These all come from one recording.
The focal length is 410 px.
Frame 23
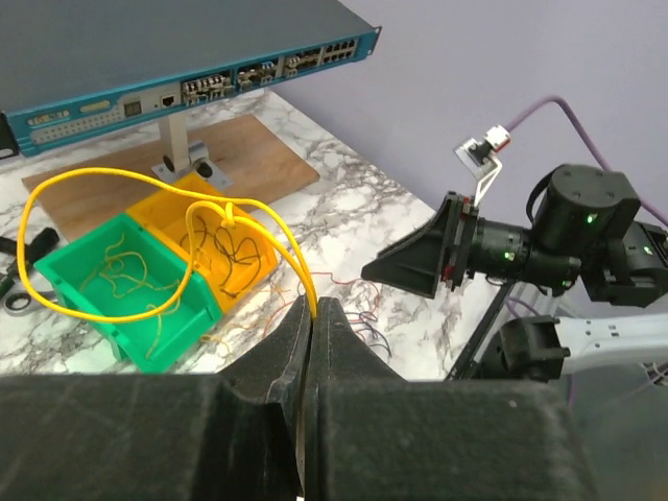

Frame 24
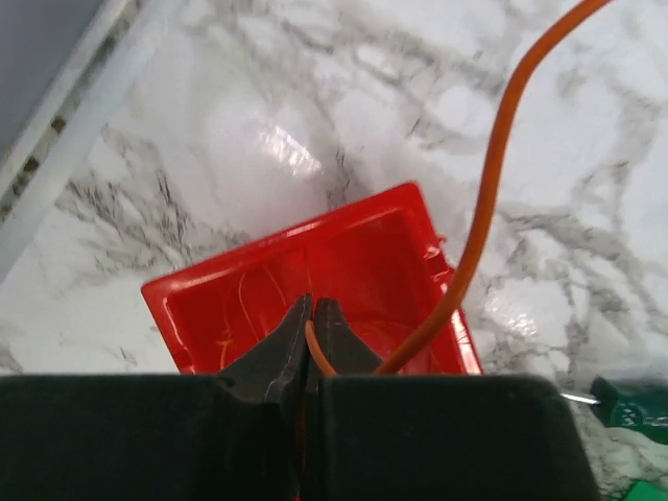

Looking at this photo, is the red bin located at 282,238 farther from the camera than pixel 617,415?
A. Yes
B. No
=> B.
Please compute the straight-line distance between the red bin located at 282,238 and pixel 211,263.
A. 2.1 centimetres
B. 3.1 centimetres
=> B.
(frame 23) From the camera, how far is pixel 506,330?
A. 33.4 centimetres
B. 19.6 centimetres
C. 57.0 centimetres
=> C.
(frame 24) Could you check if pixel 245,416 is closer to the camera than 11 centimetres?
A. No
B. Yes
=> B.
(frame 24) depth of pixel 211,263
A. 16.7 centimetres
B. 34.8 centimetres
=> A.
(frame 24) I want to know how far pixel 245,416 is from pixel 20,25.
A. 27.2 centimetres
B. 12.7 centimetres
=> A.
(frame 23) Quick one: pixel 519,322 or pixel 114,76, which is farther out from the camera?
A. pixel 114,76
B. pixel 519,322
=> B.
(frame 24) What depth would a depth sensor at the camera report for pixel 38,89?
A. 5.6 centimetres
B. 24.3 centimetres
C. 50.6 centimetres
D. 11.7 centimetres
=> B.
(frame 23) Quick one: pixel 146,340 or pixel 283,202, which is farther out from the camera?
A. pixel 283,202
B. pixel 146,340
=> A.
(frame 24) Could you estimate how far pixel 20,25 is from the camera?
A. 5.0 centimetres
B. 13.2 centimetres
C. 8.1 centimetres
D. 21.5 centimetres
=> D.
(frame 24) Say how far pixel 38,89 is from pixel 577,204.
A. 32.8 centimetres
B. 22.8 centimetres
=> A.
